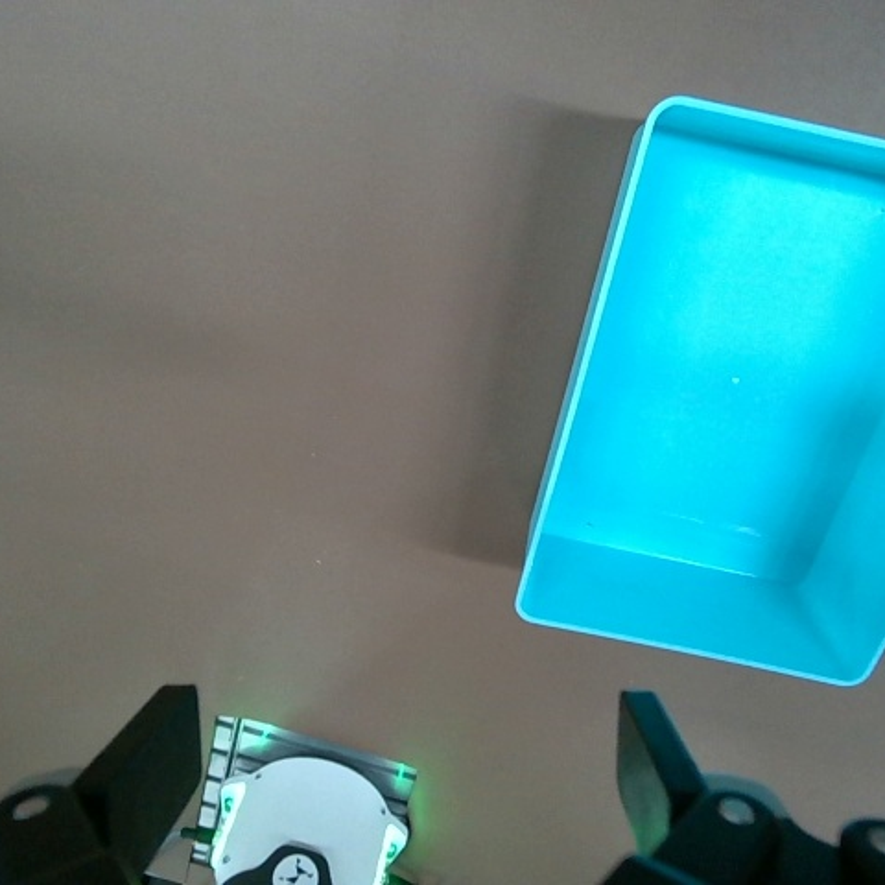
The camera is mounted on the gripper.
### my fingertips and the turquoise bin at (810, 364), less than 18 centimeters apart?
No

